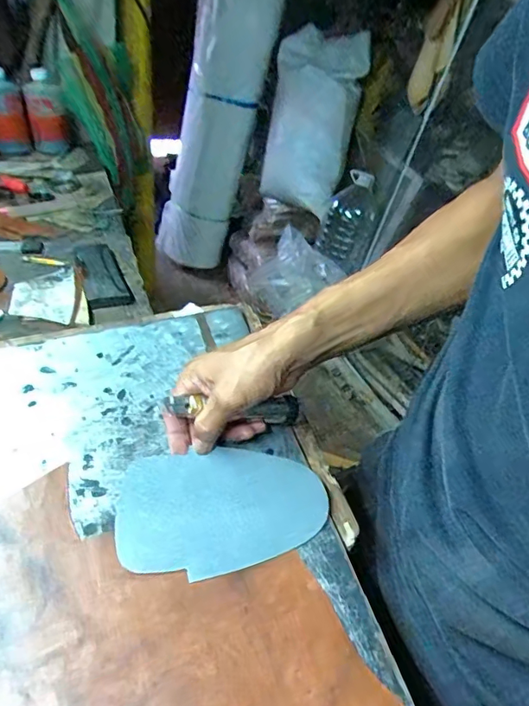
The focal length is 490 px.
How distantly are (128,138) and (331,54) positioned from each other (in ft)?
3.824

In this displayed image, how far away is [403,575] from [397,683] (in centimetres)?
9.2

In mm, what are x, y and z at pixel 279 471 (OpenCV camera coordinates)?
(13, 99, 414)

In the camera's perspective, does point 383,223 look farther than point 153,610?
Yes

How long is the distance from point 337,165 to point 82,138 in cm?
126.8

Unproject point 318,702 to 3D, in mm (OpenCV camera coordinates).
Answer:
(34, 218, 307)

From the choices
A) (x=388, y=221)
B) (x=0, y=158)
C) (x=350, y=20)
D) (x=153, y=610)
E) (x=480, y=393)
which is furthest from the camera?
(x=350, y=20)

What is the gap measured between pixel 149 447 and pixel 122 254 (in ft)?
1.238

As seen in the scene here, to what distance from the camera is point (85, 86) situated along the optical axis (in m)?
0.897

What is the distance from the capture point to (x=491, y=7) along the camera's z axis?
1296 mm

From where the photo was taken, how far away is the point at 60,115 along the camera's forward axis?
3.228ft

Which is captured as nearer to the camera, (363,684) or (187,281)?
(363,684)

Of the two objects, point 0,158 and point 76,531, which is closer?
point 76,531

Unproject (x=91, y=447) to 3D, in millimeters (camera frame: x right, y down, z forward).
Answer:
(-154, 84, 438)

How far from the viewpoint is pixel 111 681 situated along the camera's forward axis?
1.014 feet

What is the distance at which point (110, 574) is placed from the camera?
35.6cm

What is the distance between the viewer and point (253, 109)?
7.319ft

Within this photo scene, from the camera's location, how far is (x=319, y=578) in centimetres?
36.5

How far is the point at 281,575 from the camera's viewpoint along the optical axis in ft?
1.203

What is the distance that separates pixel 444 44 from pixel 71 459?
60.08 inches

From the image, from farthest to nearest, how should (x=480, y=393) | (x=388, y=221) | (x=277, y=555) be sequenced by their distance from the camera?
(x=388, y=221), (x=277, y=555), (x=480, y=393)

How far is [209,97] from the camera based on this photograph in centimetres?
200.4

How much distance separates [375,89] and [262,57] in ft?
2.290
